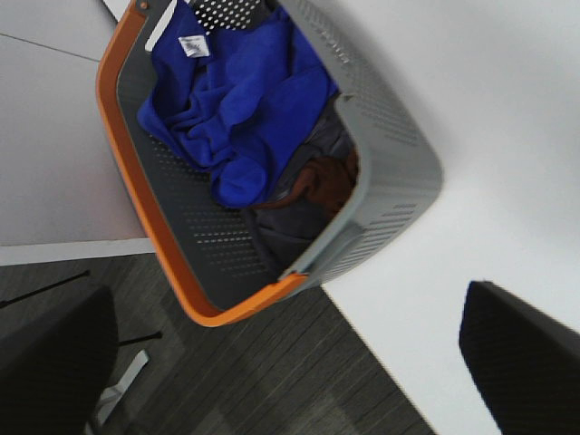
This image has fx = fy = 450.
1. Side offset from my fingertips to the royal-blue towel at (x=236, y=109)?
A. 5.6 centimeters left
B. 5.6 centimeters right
A
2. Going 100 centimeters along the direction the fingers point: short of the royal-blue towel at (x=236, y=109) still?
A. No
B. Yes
A
